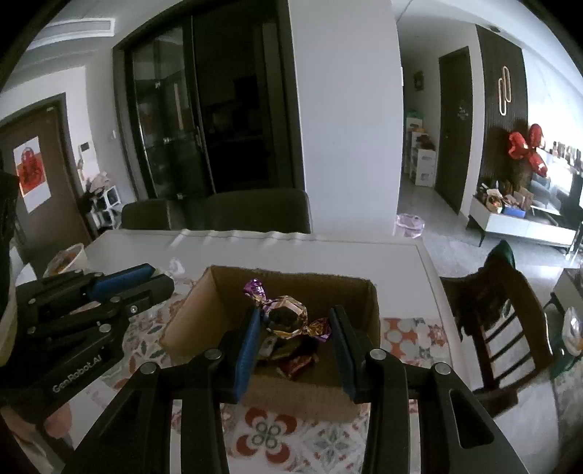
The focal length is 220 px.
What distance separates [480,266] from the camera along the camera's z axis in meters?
1.434

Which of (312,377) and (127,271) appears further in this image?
(312,377)

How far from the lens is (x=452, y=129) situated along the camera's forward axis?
2048mm

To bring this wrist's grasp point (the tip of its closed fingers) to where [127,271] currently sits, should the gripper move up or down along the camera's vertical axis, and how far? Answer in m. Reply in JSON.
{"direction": "up", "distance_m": 0.021}

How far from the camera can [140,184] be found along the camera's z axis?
163.1cm

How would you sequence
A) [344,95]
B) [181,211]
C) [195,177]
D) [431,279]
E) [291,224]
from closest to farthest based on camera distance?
[431,279], [291,224], [344,95], [195,177], [181,211]

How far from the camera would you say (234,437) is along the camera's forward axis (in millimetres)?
228

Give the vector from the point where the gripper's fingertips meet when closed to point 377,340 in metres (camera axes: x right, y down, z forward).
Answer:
(0.079, 0.050, 0.068)

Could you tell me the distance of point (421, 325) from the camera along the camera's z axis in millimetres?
359

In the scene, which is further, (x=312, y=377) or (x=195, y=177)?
(x=195, y=177)

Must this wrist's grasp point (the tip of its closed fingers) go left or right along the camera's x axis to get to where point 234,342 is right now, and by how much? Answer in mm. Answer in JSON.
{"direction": "left", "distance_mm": 27}

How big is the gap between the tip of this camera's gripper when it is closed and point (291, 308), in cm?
1.3

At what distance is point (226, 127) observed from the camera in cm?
137.1

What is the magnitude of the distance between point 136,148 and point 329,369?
84.55 inches

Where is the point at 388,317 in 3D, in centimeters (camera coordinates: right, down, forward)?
(17.8, 12.5, 38.8)

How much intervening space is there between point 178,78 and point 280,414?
1920mm

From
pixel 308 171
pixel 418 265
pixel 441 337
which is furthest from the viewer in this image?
pixel 308 171

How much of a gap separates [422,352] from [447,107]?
327.2 cm

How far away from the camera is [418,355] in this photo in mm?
309

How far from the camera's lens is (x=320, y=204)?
141.5cm

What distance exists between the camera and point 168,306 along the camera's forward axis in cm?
45.3

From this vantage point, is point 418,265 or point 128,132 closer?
point 418,265

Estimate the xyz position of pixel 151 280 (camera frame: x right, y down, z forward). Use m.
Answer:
(-0.098, 0.020, 0.129)

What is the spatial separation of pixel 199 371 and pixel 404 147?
3.949 meters

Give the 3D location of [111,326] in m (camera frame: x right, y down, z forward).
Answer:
(-0.096, 0.039, 0.083)

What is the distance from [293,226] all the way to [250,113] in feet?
3.611

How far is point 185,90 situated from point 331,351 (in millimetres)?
1788
